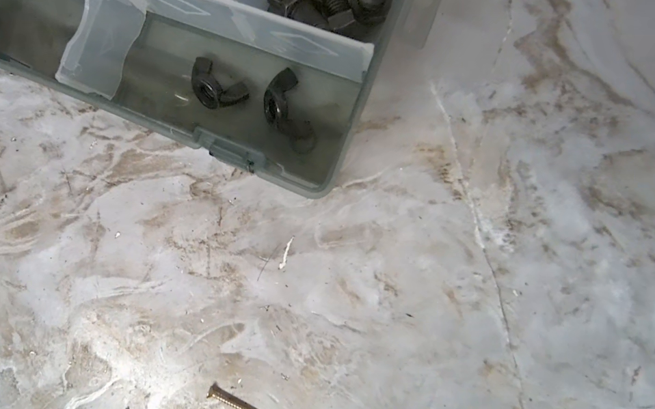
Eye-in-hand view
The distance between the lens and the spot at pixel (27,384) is 0.276 m.
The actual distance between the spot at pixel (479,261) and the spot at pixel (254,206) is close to 0.125 m.
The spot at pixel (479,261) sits 0.263 m from the camera.
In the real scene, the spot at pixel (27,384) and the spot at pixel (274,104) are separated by 0.242 m, point to point.
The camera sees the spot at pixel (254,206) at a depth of 0.272 m.
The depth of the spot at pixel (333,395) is 0.264 m.
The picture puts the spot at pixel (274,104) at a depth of 0.265 m.
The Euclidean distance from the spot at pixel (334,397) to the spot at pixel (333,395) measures 0.001 m.
